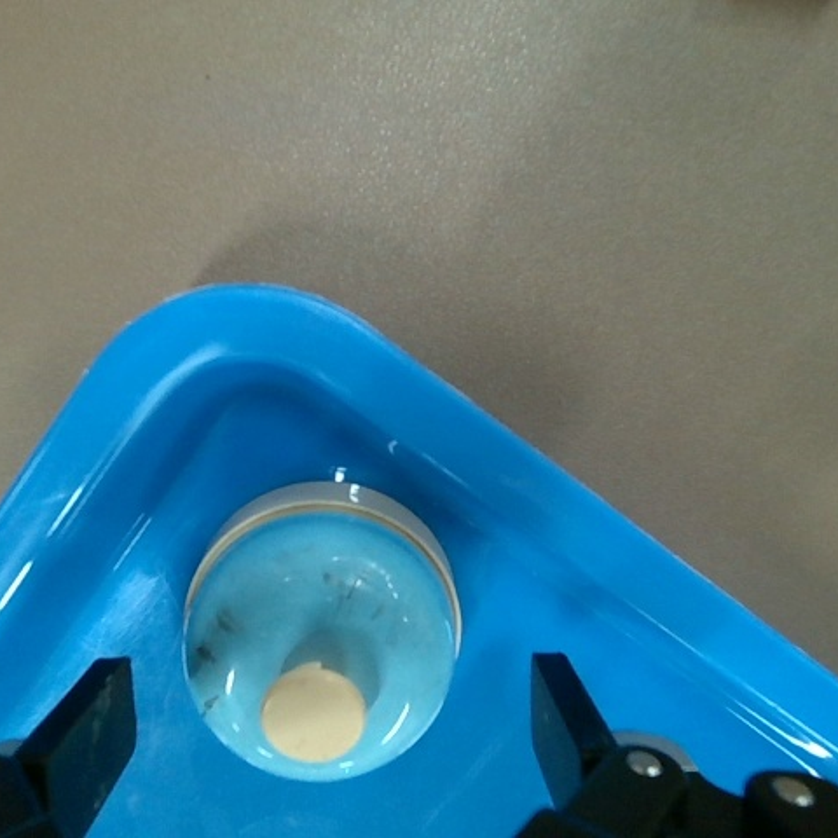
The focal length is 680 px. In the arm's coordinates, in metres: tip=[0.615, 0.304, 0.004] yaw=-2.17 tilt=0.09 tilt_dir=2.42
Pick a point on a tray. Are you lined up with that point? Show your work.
Tray: pixel (75, 507)
Where the gripper would land: (331, 667)
Offset right in the picture ≈ -0.044 m
Offset up in the picture ≈ 0.051 m
Picture right, in the arm's axes = (cos(yaw), sin(yaw)) = (cos(-2.17), sin(-2.17)) = (-0.564, -0.826)
Picture up, in the arm's axes = (-sin(yaw), cos(yaw)) = (0.826, -0.564)
Move = offset right × picture right + offset up × picture up = -0.044 × (-0.564, -0.826) + 0.051 × (0.826, -0.564) = (0.067, 0.008) m
New position = tip + move = (0.615, 0.304) + (0.067, 0.008) = (0.682, 0.312) m
Distance to move = √(0.067² + 0.008²) = 0.067 m
Lined up (within 0.02 m)? 0.067 ≥ 0.02, so no
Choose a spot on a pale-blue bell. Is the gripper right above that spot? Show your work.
Pale-blue bell: pixel (322, 632)
Where the gripper would land: (331, 667)
Offset right in the picture ≈ 0.001 m
Offset up in the picture ≈ 0.026 m
Picture right, in the arm's axes = (cos(yaw), sin(yaw)) = (cos(-2.17), sin(-2.17)) = (-0.564, -0.826)
Picture up, in the arm's axes = (-sin(yaw), cos(yaw)) = (0.826, -0.564)
Move = offset right × picture right + offset up × picture up = 0.001 × (-0.564, -0.826) + 0.026 × (0.826, -0.564) = (0.021, -0.015) m
New position = tip + move = (0.615, 0.304) + (0.021, -0.015) = (0.636, 0.289) m
Distance to move = √(0.021² + (-0.015)²) = 0.026 m
Lined up (within 0.02 m)? 0.026 ≥ 0.02, so no
